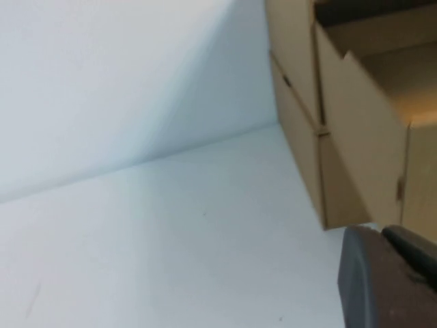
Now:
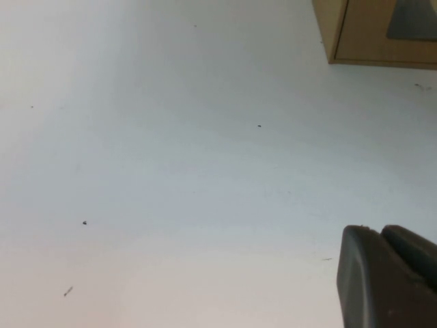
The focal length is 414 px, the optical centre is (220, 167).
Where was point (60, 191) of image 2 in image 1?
out of view
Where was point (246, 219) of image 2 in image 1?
out of view
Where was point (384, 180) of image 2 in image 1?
out of view
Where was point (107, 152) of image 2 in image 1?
out of view
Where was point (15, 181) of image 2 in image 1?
out of view
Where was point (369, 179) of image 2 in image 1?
out of view
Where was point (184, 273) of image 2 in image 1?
out of view
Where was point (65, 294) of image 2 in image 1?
out of view
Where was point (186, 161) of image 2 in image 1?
out of view
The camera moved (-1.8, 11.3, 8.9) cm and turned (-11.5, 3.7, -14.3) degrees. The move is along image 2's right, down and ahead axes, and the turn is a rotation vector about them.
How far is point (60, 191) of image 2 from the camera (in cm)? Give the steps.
Same point in image 1: out of view, so can't triangulate
Depth by eye ~ 31.8 cm
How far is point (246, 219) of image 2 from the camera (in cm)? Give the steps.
Same point in image 1: out of view, so can't triangulate
Depth by eye ~ 29.5 cm
